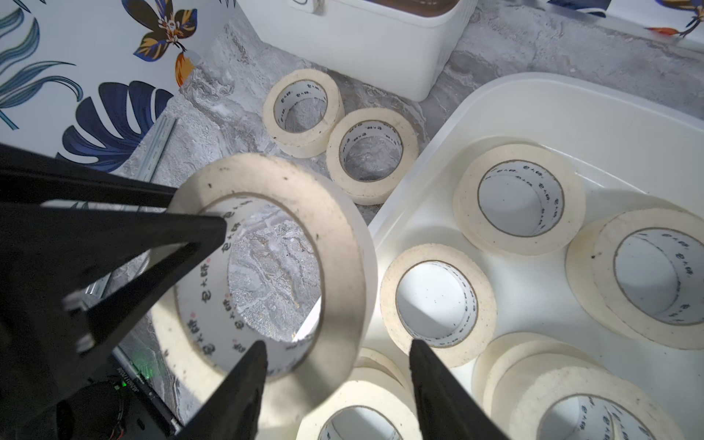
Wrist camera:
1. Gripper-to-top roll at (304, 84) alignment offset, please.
left 5.8 centimeters and up 8.6 centimeters
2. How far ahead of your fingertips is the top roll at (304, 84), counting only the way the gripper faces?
about 35.5 centimeters
